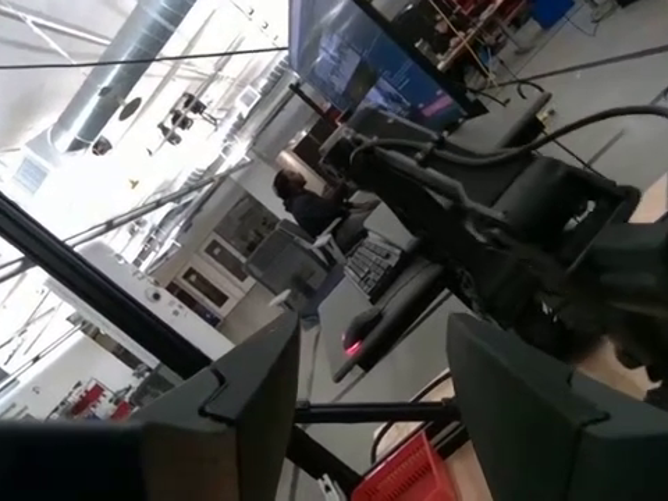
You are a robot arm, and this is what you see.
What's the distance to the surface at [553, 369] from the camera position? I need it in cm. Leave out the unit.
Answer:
7.3
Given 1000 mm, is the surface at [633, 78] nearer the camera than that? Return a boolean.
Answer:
false
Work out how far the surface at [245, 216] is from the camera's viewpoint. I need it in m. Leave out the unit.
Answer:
4.793
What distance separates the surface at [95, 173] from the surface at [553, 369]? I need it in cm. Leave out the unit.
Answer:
439.0
